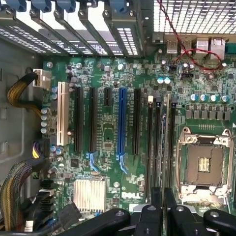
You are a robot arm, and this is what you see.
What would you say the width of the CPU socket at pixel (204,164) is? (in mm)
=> Around 79 mm, I'd say.
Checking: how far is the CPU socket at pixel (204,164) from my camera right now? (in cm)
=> Its depth is about 26.9 cm.
